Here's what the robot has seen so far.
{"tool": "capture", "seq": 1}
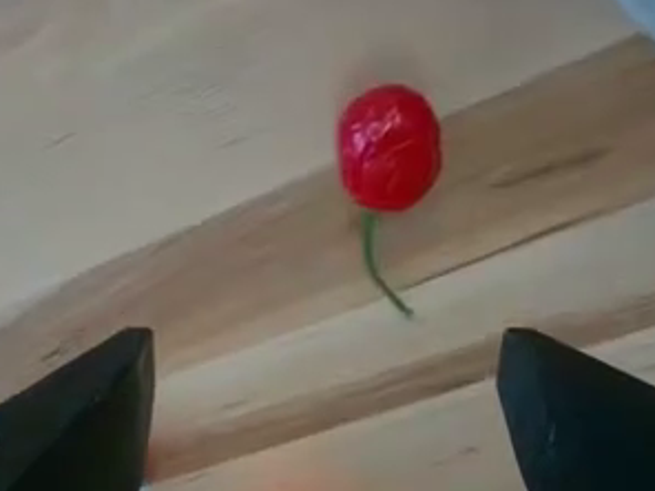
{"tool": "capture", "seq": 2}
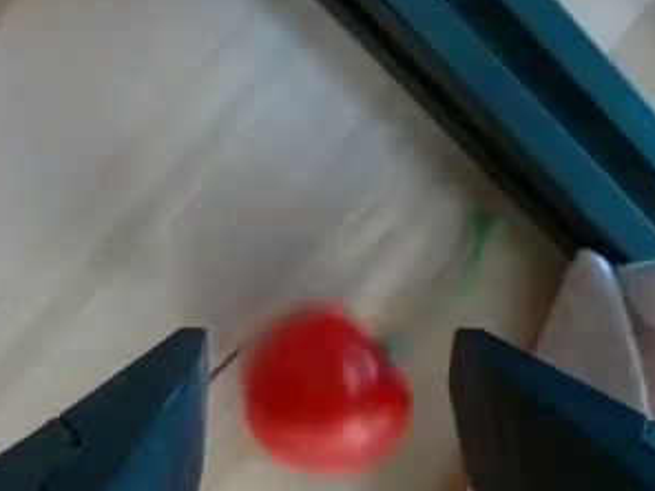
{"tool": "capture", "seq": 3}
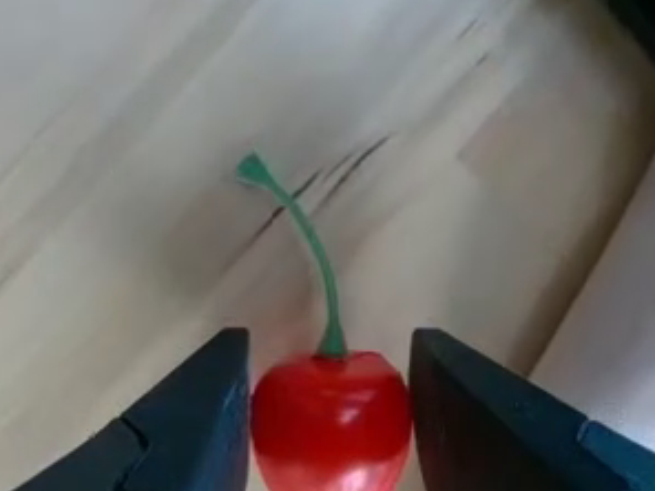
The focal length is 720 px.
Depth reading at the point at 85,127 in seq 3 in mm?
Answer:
106
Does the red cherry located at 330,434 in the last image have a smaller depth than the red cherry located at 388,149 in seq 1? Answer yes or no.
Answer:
yes
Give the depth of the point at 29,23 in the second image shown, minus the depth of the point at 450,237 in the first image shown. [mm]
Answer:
-73
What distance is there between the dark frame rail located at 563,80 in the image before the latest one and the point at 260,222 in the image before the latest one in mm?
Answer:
53
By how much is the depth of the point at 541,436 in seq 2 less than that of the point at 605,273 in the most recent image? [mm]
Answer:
38
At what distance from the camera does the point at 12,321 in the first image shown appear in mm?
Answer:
194
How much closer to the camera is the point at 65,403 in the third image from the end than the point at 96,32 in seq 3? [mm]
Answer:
27
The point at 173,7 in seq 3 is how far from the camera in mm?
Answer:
105
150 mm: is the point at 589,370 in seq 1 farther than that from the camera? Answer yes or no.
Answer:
no
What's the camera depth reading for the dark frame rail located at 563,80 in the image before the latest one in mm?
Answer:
114
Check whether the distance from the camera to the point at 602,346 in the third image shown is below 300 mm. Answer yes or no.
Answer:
yes
